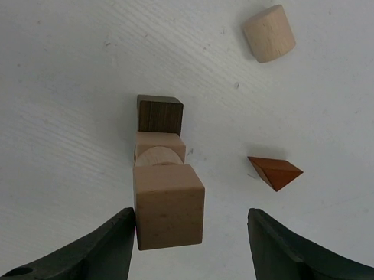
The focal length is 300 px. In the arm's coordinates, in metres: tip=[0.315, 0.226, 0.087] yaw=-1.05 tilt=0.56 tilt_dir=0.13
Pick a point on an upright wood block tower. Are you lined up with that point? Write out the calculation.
Upright wood block tower: at (167, 205)
Where the gripper would land: (194, 207)
Offset right in the picture ~ -0.015 m
Offset up in the picture ~ 0.011 m
Picture right, in the arm's axes = (cos(yaw), sin(yaw)) = (cos(-1.05), sin(-1.05)) = (0.498, -0.867)
Picture up, in the arm's axes = (-sin(yaw), cos(yaw)) = (0.867, 0.498)
Move = offset right * picture right + offset up * picture up = -0.015 * (0.498, -0.867) + 0.011 * (0.867, 0.498) = (0.002, 0.018) m
Goal = tip + move = (0.315, 0.226) + (0.002, 0.018) = (0.317, 0.244) m
Distance to move = sqrt(0.002**2 + 0.018**2) = 0.018 m
Lined up (within 0.02 m)? 0.018 < 0.02, so yes
